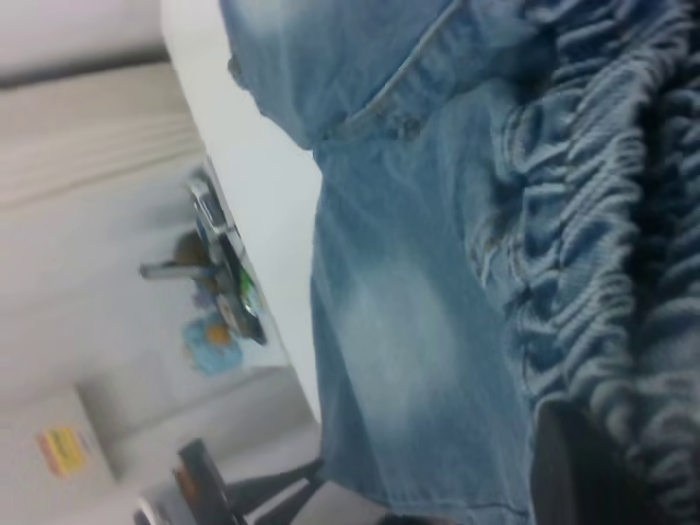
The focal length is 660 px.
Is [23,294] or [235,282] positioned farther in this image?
[23,294]

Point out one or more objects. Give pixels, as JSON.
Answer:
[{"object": "ruched waistband", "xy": [591, 219]}]

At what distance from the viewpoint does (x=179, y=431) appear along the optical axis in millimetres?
3191

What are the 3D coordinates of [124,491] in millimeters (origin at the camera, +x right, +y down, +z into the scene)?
(-1012, 1026, 3088)

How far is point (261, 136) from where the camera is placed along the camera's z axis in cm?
62.3

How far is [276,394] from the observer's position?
10.947 ft

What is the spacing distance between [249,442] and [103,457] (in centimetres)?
67.2

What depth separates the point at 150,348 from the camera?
3167 mm

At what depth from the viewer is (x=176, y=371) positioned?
320.3cm

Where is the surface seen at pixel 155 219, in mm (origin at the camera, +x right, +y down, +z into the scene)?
(-685, -182, 2429)

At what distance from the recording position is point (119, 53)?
1036 millimetres

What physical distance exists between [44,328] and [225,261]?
4.482 ft

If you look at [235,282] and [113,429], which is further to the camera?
[113,429]

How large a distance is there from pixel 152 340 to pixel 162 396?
270 millimetres

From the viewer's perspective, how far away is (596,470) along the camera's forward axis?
97 millimetres

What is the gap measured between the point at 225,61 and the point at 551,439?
59.6 centimetres

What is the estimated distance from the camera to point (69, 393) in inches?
119.29
